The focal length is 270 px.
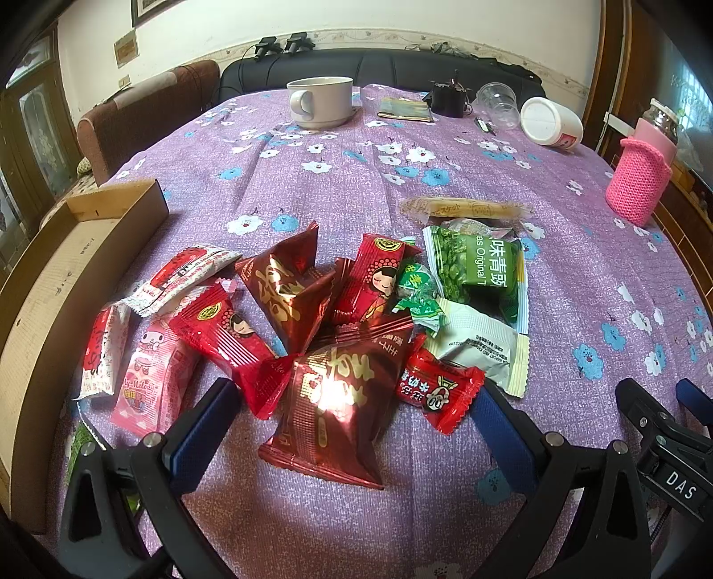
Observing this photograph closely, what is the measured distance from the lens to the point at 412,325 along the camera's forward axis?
0.102 m

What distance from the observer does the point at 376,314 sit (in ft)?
0.378

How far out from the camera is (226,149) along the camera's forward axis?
0.861 feet

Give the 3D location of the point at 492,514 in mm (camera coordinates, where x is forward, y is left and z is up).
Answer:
(76, -56, -86)

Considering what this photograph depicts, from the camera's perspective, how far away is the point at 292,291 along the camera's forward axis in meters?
0.112

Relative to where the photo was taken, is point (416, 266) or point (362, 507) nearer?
point (362, 507)

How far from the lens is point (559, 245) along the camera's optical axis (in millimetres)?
168

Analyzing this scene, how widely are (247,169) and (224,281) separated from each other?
146mm

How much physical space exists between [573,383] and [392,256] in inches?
4.70

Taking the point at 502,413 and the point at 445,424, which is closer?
the point at 502,413

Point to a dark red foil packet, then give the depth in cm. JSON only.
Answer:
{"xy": [339, 405], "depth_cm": 8.6}

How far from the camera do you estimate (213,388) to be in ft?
0.305

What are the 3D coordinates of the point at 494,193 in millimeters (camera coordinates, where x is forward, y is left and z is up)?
(203, -122, 94)

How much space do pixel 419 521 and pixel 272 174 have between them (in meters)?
0.259

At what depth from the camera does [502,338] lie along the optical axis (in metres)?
0.105

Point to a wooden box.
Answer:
(54, 276)

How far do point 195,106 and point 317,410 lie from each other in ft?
5.748

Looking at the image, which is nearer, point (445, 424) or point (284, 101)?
point (445, 424)

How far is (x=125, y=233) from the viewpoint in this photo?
14.3cm
